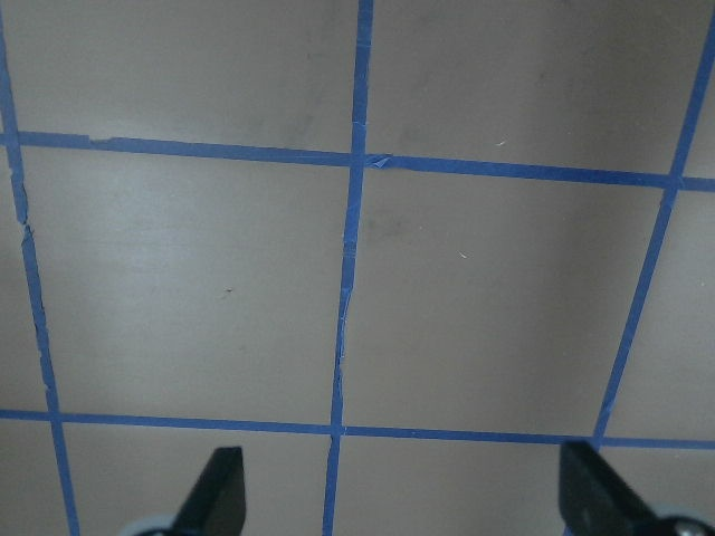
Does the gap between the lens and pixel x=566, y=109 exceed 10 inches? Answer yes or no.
Yes.

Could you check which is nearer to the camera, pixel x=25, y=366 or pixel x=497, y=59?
pixel x=497, y=59

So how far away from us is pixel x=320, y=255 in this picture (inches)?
15.7

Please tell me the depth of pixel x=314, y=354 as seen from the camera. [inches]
16.9

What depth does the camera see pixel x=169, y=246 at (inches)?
15.5

